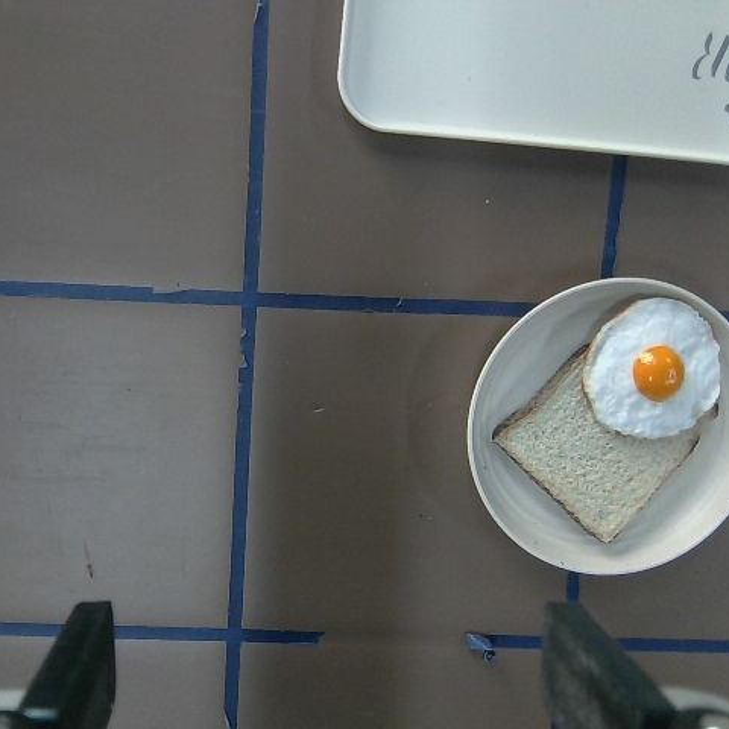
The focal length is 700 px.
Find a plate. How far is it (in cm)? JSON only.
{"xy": [691, 504], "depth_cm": 48.8}
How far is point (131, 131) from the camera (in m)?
0.46
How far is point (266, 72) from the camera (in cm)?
45.8
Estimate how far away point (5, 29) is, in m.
0.45
